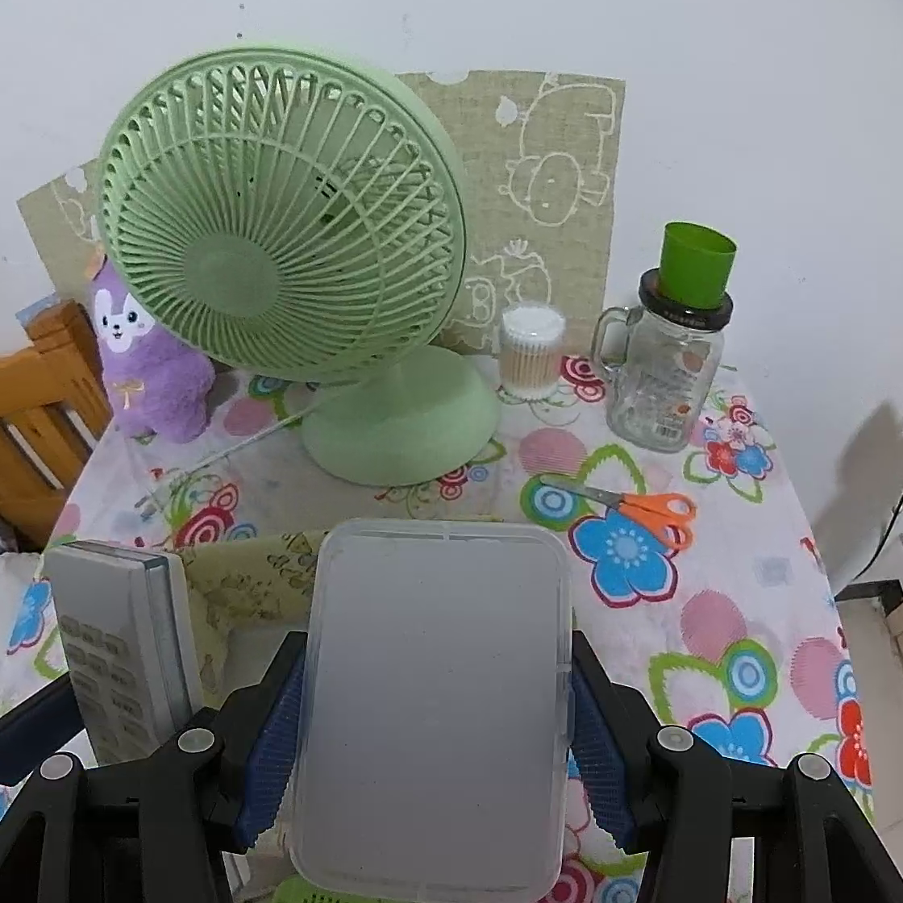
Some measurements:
1. If the green cap at <696, 260> were packed so it is in the same image column as the green desk fan, would that mean pushing it right?
no
2. Would denying that the cotton swab jar is to the left of the green desk fan be a mistake?
no
3. If the green cap at <696, 260> were moved slightly leftward in the frame, would it get farther from the cotton swab jar in the image?
no
